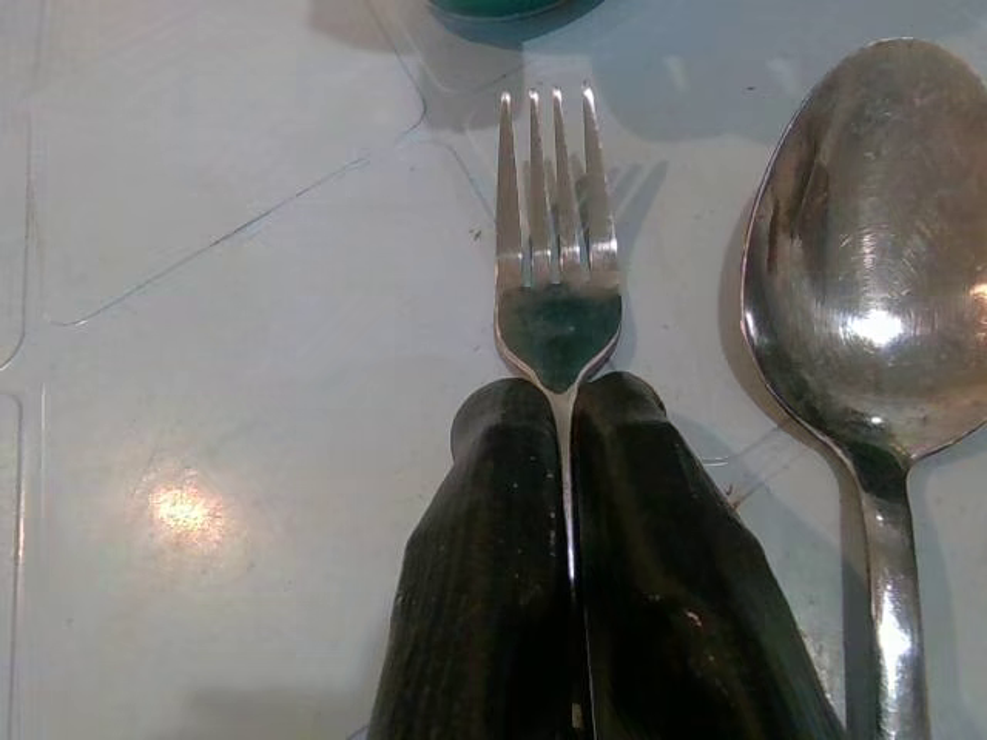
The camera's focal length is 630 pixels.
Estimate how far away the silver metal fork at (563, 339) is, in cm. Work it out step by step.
Physical size ≈ 2.1 cm
Opposite edges: (497, 339), (616, 339)
Size in pixels = 616 − 497 = 119 px
Depth = focal length × physical size ÷ size in pixels = 630 × 2.1 ÷ 119 = 11.1 cm
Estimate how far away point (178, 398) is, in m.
0.118
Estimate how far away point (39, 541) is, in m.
0.109
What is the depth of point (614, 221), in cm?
11.8
